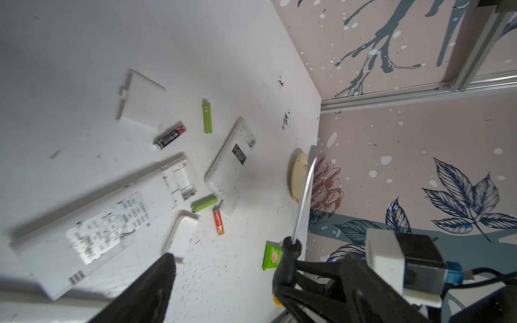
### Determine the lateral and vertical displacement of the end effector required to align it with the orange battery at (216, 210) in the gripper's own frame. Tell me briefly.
Move the gripper 64 millimetres left and 115 millimetres down.

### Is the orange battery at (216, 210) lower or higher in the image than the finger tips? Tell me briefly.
In the image, the orange battery at (216, 210) appears higher than the finger tips.

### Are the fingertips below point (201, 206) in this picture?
Yes.

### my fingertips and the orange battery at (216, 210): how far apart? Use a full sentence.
The orange battery at (216, 210) sits 212 millimetres from the gripper's fingertips.

